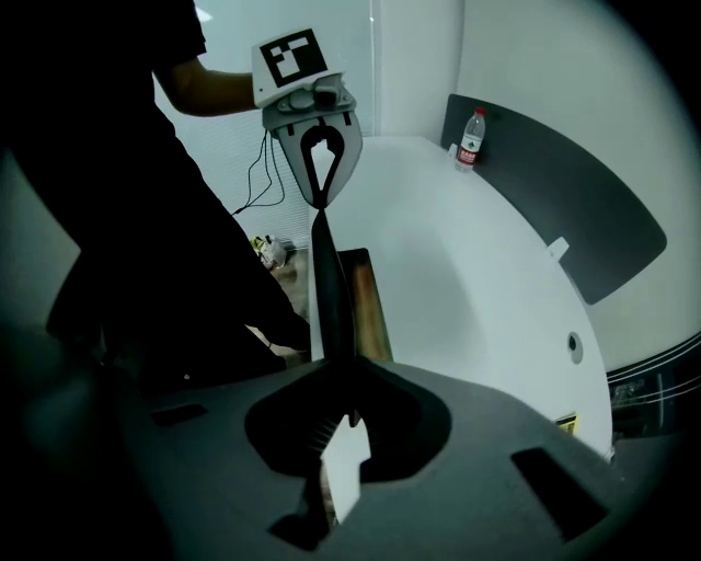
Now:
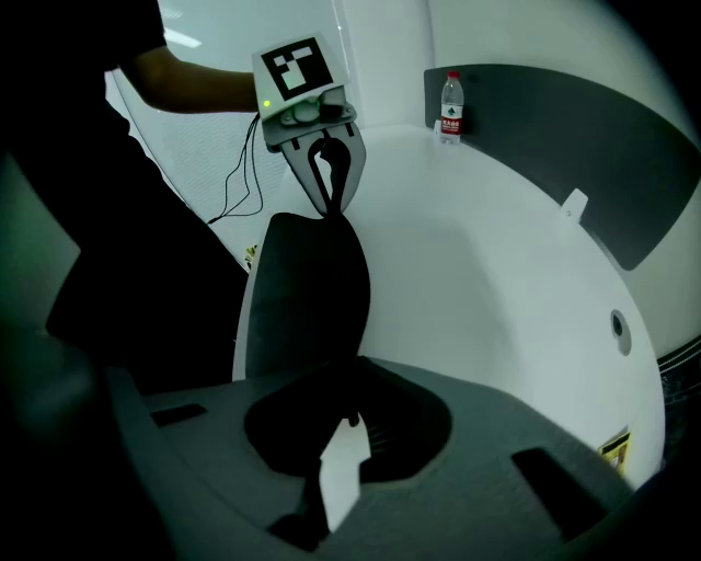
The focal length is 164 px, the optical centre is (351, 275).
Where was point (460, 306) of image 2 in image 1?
[471, 323]
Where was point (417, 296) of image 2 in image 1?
[447, 316]
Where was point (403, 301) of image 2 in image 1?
[439, 320]
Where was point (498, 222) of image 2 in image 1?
[498, 262]
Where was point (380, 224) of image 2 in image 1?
[418, 256]
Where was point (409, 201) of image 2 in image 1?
[436, 236]
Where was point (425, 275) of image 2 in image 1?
[451, 302]
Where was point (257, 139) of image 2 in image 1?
hidden
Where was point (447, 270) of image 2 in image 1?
[464, 298]
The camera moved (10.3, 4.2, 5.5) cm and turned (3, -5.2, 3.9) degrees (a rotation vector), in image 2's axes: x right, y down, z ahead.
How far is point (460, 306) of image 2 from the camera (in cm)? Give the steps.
Same point in image 1: (471, 323)
Lens distortion: too large to triangulate
Estimated depth ≈ 13.6 cm
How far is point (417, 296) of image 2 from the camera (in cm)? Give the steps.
Same point in image 1: (447, 316)
Lens distortion: too large to triangulate
Estimated depth ≈ 15.0 cm
